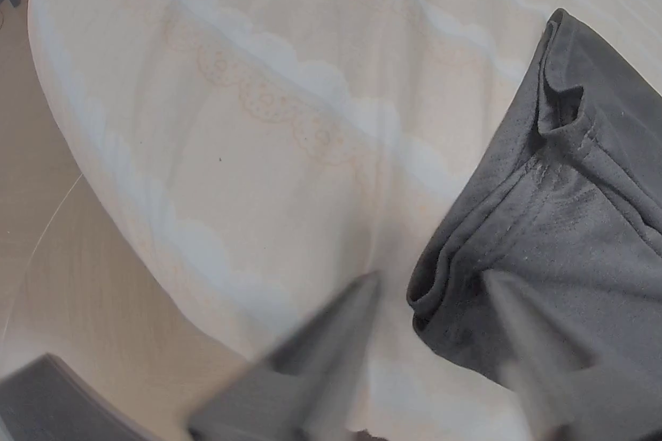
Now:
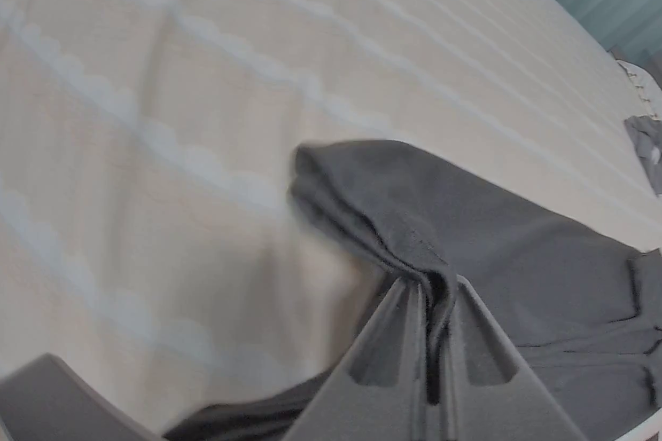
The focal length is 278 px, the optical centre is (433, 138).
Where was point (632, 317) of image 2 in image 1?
out of view
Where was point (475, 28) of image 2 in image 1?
[645, 2]
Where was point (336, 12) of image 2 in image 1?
out of view
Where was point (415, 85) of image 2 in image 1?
[618, 34]
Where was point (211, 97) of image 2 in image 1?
[477, 1]
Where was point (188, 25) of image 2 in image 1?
out of view
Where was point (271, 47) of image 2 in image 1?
out of view
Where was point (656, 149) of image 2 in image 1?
out of view
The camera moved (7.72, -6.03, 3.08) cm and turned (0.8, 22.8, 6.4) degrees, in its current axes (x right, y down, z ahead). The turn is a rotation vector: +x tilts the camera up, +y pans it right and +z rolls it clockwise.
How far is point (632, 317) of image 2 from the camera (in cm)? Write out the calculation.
Same point in image 1: out of view, so can't triangulate
Depth ≈ 23.7 cm
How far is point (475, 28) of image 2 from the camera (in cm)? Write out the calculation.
Same point in image 1: (645, 2)
Lens distortion: too large to triangulate
Depth ≈ 37.8 cm
